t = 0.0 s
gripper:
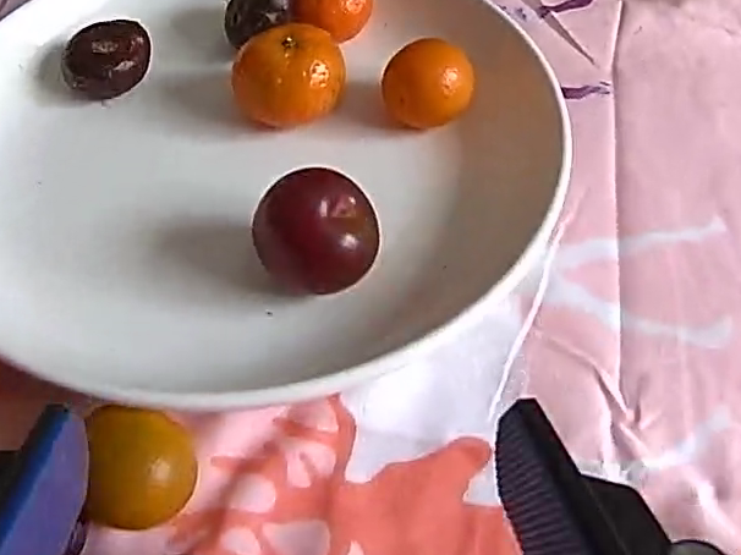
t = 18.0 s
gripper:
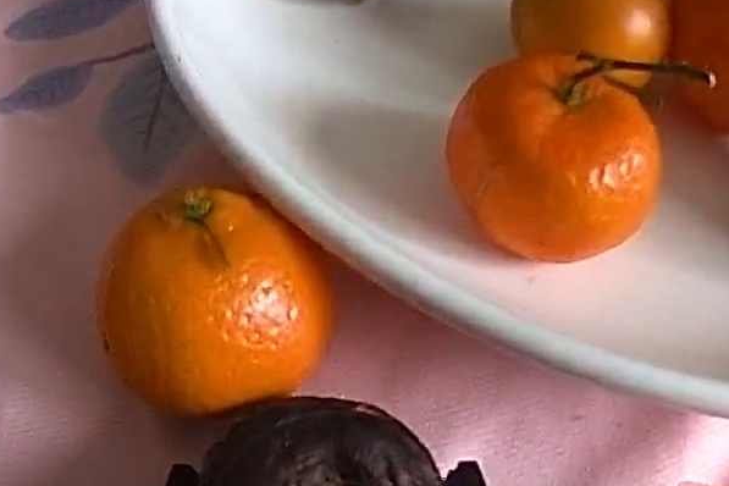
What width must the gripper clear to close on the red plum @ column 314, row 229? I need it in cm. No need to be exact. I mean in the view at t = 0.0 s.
4 cm.
